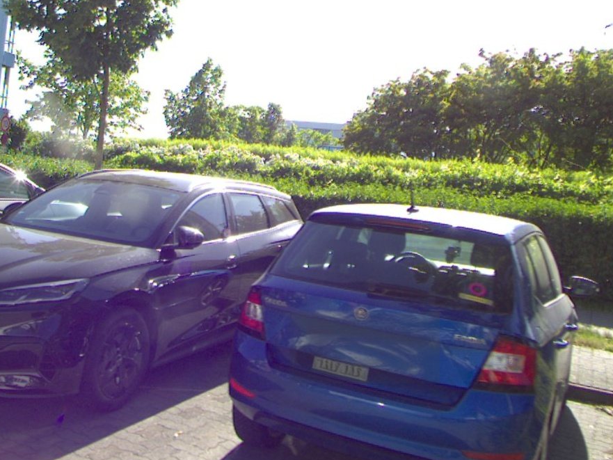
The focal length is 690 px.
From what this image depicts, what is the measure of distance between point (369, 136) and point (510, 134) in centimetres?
655

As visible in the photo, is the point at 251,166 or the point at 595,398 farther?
the point at 251,166

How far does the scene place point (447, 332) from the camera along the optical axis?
3.24 m

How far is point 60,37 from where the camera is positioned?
9.51 m

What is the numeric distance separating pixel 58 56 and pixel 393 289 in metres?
8.04

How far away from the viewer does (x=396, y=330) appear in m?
3.29

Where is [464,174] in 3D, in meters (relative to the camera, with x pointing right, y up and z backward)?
(3.67, 1.29, -16.96)

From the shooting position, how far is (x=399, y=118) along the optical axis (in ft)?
93.3

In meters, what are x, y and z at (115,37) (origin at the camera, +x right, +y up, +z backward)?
(-3.09, 2.99, -10.70)

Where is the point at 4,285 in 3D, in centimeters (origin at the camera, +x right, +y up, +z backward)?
(-177, -32, -385)

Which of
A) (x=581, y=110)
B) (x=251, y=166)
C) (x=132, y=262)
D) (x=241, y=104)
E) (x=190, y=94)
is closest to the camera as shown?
(x=132, y=262)

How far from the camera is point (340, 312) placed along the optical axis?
3.39 meters

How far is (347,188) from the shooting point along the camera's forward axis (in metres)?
14.5

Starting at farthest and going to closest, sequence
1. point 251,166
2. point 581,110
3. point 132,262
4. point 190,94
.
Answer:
point 190,94, point 581,110, point 251,166, point 132,262

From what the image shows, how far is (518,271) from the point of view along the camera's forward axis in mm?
3502

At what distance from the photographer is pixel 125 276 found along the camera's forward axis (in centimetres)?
427

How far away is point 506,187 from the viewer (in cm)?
1609

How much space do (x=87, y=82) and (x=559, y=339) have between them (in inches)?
344

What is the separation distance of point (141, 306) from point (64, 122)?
71.7 ft

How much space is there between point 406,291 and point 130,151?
19.0 m

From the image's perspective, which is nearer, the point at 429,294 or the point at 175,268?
the point at 429,294

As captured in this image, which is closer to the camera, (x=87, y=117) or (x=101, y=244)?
(x=101, y=244)

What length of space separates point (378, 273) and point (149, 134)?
20077mm
